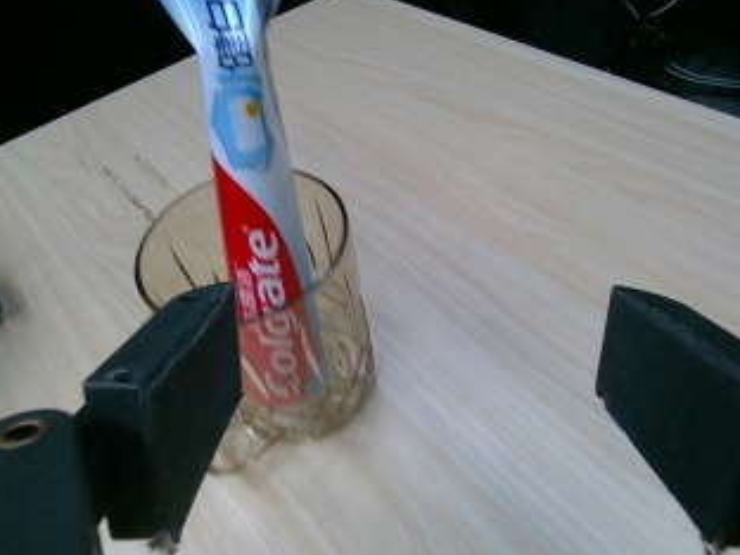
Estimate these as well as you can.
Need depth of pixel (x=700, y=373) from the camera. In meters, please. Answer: 0.071 meters
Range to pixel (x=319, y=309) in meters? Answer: 0.173 meters
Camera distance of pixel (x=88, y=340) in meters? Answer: 0.291 meters
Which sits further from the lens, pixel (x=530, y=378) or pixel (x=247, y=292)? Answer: Pixel (x=530, y=378)
